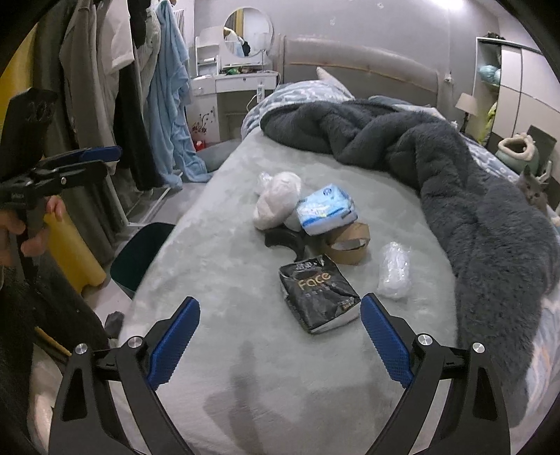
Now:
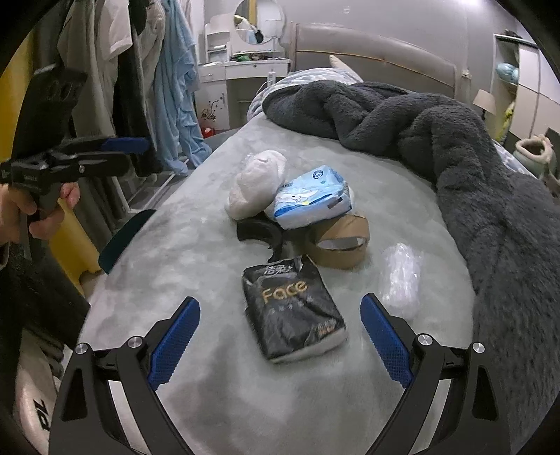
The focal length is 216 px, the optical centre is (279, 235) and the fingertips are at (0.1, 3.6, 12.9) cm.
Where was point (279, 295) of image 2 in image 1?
[311, 283]
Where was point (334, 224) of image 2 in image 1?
[345, 230]
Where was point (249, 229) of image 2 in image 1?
[275, 237]
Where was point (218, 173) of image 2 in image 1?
[234, 189]
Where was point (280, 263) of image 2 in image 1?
[307, 261]
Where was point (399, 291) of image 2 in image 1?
[395, 276]
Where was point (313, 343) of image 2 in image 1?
[341, 314]
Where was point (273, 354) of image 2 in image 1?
[314, 324]
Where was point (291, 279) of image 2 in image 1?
[318, 271]
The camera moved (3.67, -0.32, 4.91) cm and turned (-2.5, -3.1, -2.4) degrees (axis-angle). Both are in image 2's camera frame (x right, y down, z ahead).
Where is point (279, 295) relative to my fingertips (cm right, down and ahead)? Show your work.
Same point in image 1: (311, 283)
Lens distortion: small
Without the rotation = (311, 283) rotated by (2.5, 3.1, 2.4) degrees = (321, 275)
Disparity in x = 321 - 279 = 42 px
Pixels from centre = 321 - 279 = 42 px
Depth = (focal length · move right - pixels from centre · move ahead) / disparity = (216 · 3.67 - 42 · 4.91) / 42 = (792.72 - 206.22) / 42 = 586.5 / 42 = 14.0 cm
Right of the camera = (x - centre x) · depth / focal length = (279 - 279) · 14.0 / 216 = 0.0 cm
Down from the camera = (y - centre y) · depth / focal length = (295 - 235) · 14.0 / 216 = 3.9 cm
From the fingertips = (right, down, depth) - fingertips = (0.0, 3.9, 14.0) - (0.1, 3.6, 12.9) = (-0.1, 0.3, 1.1) cm
Between the fingers? maybe
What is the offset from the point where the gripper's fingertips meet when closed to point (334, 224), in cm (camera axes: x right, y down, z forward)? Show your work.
Same point in image 1: (345, 230)
Lens distortion: too large to triangulate
Depth by eye ≈ 15.0 cm
Right of the camera = (x - centre x) · depth / focal length = (334 - 279) · 15.0 / 216 = 3.8 cm
Down from the camera = (y - centre y) · depth / focal length = (224 - 235) · 15.0 / 216 = -0.8 cm
From the fingertips = (right, down, depth) - fingertips = (3.8, -0.8, 15.0) - (0.1, 3.6, 12.9) = (3.7, -4.4, 2.1) cm
Between the fingers? no
